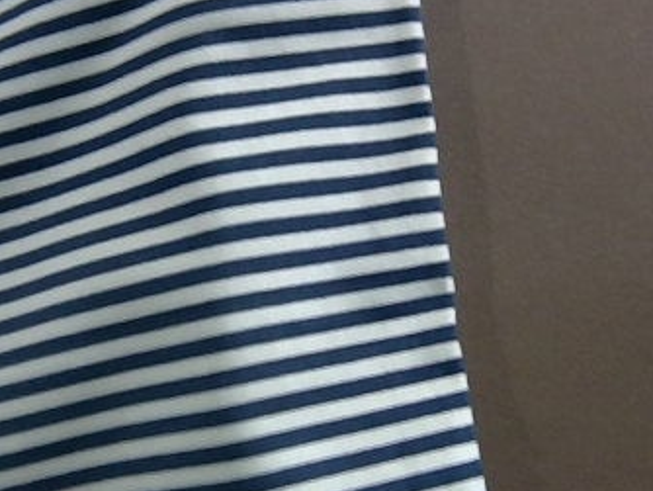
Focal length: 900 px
How much distance separates the camera from the surface at (464, 69)? A rough figure will do. Answer in a sentence. I'd estimate 18 cm.
Find the depth of the surface at (71, 276). A rough figure will do. Tell me briefly. Roughly 18 cm from the viewpoint.
quick q: the surface at (36, 443) under 8 cm from the cam? Reply YES or NO. NO
The surface at (169, 243) from the surface at (589, 268), distance? A rough figure will do. Tell me briefly. roughly 8 cm
Are the camera and the surface at (196, 423) separated by more than 40 cm? Reply YES or NO. NO
Compute the depth of the surface at (589, 268) in camera coordinates. A rough figure will do. Tell me briefly. About 18 cm.
